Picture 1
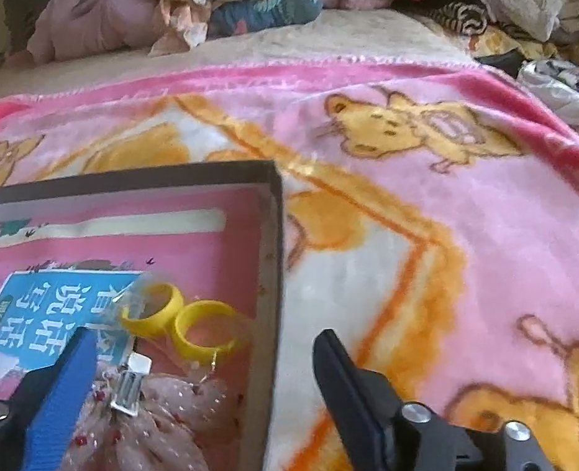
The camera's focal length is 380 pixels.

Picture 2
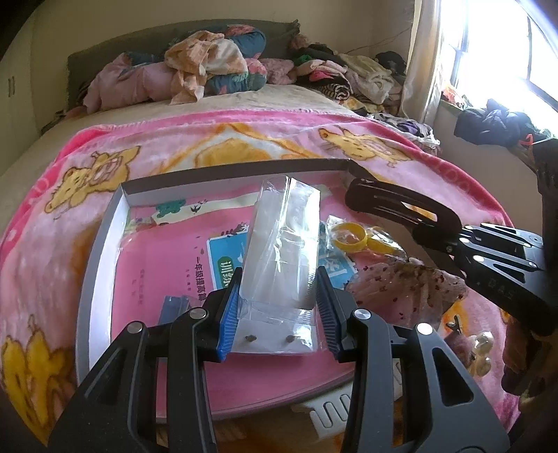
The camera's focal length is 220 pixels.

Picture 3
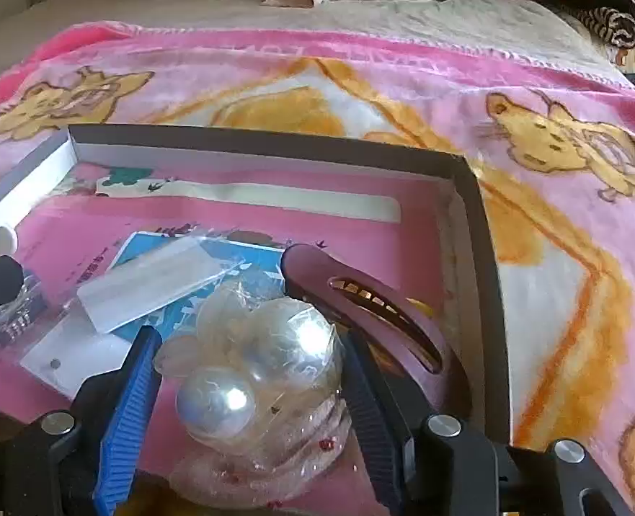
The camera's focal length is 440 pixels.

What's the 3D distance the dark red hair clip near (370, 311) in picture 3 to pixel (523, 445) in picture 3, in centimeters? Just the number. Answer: 9.4
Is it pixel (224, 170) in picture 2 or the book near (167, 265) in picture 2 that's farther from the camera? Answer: pixel (224, 170) in picture 2
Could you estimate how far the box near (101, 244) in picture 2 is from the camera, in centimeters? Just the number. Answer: 13.9
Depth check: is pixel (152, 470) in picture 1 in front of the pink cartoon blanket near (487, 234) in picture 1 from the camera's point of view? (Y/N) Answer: Y.
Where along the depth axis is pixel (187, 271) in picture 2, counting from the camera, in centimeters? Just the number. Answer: 16.8
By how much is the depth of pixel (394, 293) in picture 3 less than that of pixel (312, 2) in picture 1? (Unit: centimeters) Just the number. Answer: 78.5
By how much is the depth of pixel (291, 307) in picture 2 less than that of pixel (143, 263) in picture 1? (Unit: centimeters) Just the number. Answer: 14.0
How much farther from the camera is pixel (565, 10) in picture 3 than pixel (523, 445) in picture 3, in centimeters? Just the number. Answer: 99.9
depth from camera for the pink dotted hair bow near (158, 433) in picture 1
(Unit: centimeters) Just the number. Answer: 11.0
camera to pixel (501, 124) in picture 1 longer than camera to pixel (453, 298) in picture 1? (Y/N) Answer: Y.
